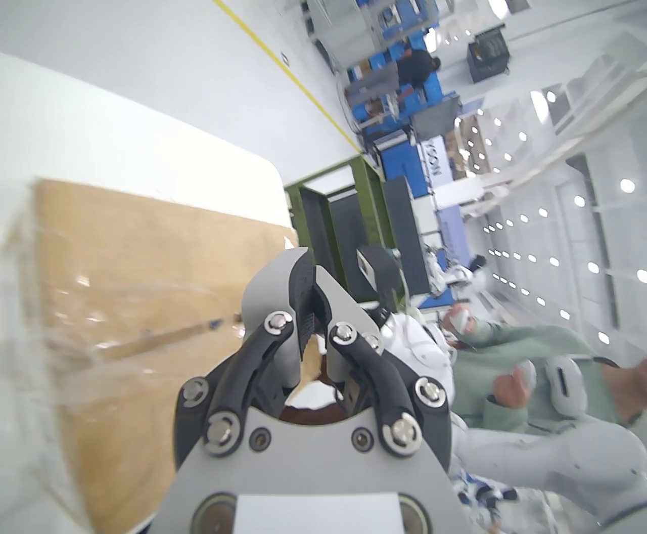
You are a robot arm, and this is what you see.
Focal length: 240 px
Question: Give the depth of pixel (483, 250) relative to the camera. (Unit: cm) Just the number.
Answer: 534.8

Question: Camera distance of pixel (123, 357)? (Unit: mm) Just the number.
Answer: 171

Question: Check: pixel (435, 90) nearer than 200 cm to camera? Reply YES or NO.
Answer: NO

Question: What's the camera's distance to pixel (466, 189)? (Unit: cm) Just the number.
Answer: 505.3

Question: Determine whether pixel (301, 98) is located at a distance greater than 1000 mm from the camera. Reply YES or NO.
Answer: YES

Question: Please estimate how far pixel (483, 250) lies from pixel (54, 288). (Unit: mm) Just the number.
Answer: 6587

